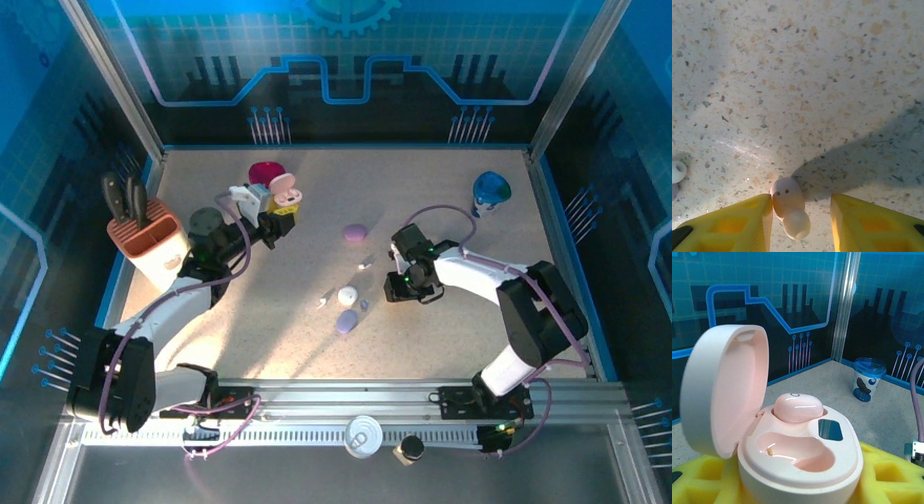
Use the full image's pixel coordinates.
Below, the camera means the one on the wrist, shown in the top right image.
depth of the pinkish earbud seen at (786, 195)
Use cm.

9.4 cm

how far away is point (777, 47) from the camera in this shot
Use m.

0.087 m

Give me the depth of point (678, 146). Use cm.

11.4 cm

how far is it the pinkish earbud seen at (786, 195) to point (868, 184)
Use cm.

3.8 cm

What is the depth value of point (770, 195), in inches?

3.5 in

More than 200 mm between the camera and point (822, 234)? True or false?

False

